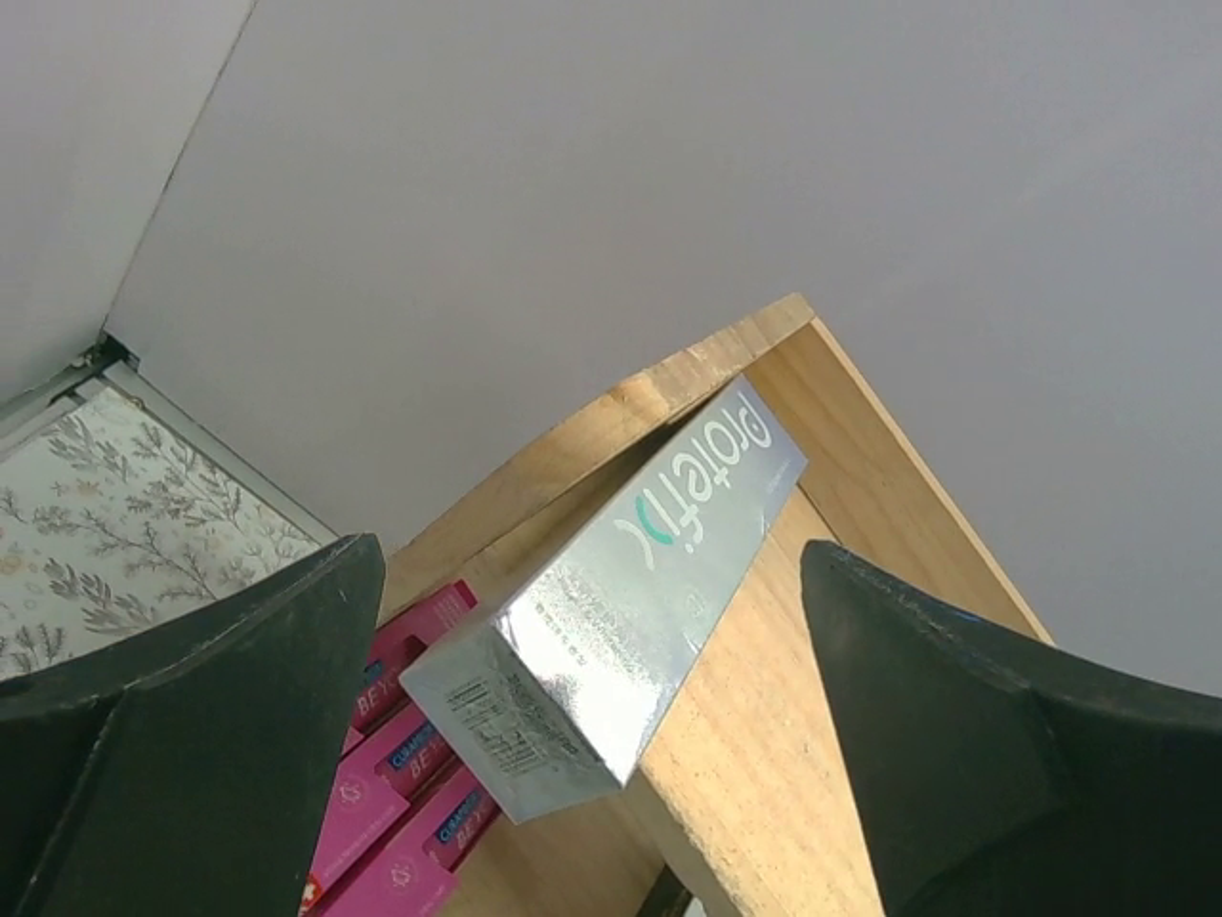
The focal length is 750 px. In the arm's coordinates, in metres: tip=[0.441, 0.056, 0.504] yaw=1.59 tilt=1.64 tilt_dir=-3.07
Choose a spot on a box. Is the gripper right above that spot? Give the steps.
Box: at (548, 688)
Going straight down, the gripper lands at: (540, 588)
Gap right in the picture ≈ 0.006 m
Gap up in the picture ≈ -0.020 m
Picture right, in the arm's axes = (cos(yaw), sin(yaw)) = (cos(1.59), sin(1.59)) = (-0.019, 1.000)
Picture up, in the arm's axes = (-sin(yaw), cos(yaw)) = (-1.000, -0.019)
Move = gap right × picture right + gap up × picture up = 0.006 × (-0.019, 1.000) + (-0.020) × (-1.000, -0.019) = (0.020, 0.006) m
New position = tip + move = (0.441, 0.056) + (0.020, 0.006) = (0.461, 0.062) m
Distance to move = √(0.020² + 0.006²) = 0.021 m
Lined up (within 0.02 m)? 0.021 ≥ 0.02, so no
